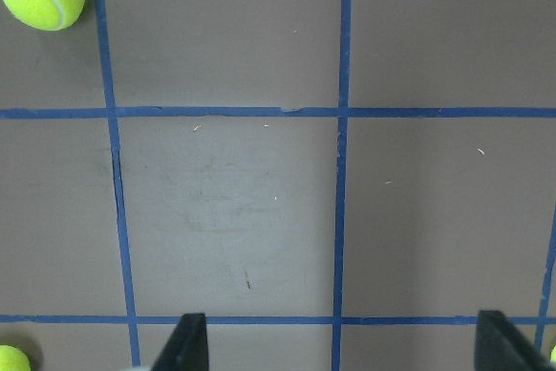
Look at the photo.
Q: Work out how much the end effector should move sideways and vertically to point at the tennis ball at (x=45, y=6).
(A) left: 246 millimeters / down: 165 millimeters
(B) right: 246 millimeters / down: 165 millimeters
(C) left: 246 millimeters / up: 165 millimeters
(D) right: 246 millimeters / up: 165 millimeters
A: (C)
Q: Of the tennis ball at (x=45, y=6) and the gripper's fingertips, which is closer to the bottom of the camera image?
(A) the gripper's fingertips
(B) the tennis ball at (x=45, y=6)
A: (A)
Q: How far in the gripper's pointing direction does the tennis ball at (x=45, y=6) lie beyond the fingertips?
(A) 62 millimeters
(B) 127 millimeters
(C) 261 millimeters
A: (C)
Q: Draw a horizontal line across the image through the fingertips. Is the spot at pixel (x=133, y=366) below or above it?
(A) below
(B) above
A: (A)
